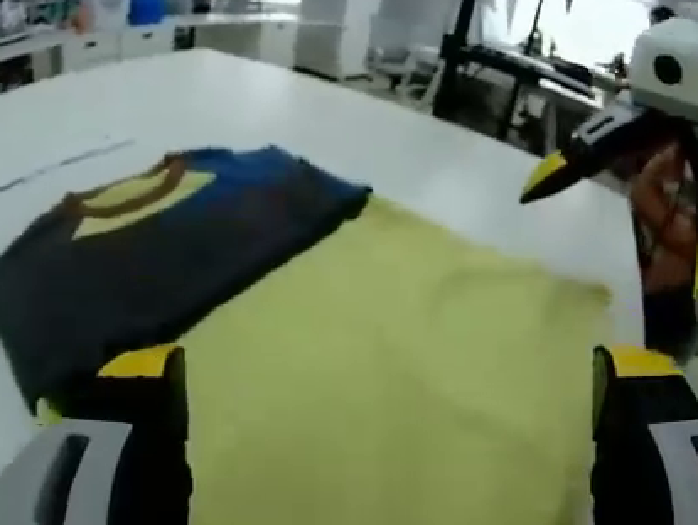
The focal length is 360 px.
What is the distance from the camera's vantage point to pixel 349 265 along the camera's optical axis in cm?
26.0

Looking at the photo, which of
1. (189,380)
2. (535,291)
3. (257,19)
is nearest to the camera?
(189,380)

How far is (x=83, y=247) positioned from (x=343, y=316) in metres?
0.202

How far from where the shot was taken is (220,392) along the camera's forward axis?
0.170 metres

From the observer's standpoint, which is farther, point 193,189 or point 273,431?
point 193,189

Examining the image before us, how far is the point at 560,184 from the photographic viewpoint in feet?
0.773

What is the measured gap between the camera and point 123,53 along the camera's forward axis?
164.0cm

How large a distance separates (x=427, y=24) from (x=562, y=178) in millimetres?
4758

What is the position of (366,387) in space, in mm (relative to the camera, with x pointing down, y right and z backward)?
(68, 8, -185)

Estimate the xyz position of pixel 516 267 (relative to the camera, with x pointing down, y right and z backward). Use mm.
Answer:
(8, 140, -279)

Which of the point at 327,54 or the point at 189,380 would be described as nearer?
the point at 189,380

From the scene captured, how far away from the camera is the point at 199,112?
469 millimetres

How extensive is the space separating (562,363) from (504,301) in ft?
0.214

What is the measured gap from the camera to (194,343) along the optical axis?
189 mm

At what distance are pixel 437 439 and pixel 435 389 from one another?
32mm

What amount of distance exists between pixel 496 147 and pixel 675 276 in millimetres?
620

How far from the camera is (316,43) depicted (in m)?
3.603

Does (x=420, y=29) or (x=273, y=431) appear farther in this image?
(x=420, y=29)

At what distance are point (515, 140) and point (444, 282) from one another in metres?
2.134

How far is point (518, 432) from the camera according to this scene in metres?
0.166

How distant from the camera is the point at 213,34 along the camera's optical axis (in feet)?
8.775

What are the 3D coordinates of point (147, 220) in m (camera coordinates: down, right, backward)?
(-0.027, -0.164, -0.257)

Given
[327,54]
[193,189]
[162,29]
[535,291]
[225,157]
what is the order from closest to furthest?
1. [535,291]
2. [193,189]
3. [225,157]
4. [162,29]
5. [327,54]
